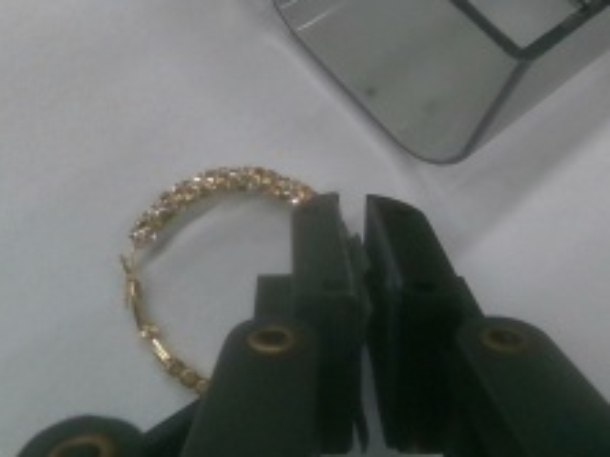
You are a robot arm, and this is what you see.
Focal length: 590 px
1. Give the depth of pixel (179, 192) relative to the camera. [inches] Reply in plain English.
About 4.5 inches.
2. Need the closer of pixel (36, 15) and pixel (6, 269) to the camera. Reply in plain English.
The closer one is pixel (6, 269).
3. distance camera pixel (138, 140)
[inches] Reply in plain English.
It's about 4.7 inches away.
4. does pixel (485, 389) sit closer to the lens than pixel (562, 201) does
Yep
